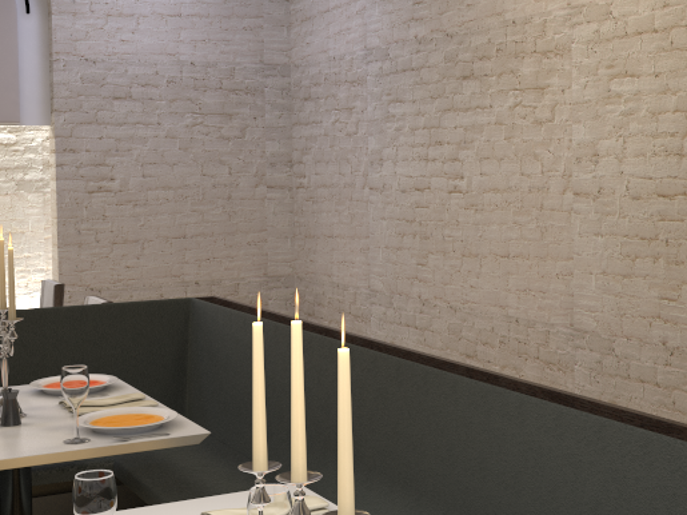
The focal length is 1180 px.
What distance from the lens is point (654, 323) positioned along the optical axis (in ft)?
19.3

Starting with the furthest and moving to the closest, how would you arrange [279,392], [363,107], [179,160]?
[179,160]
[363,107]
[279,392]

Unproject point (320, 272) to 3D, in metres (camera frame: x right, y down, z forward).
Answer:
(-0.18, 0.12, 9.61)

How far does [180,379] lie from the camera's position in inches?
215

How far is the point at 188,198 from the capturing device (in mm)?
9681

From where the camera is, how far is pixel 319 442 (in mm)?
4157

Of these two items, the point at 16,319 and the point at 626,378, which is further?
the point at 626,378

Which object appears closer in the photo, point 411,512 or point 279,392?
point 411,512

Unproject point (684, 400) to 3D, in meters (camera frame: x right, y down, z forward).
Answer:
(1.67, 0.70, 5.71)

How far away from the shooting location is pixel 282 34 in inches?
391

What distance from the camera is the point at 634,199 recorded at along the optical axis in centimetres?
598

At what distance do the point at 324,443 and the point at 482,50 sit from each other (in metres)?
3.78

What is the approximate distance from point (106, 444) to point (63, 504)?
4.80 ft

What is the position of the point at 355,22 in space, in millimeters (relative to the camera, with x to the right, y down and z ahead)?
(90, -1767, 8824)

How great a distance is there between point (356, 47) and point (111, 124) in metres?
2.06

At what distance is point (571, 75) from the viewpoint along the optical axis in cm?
641

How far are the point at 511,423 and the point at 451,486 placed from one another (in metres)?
0.37

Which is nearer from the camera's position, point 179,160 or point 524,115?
point 524,115

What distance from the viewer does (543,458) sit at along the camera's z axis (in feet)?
9.64

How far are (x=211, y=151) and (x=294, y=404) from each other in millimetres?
8087

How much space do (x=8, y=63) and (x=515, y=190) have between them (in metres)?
4.27

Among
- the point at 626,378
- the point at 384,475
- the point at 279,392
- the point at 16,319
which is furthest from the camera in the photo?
the point at 626,378

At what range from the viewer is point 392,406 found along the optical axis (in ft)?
12.0
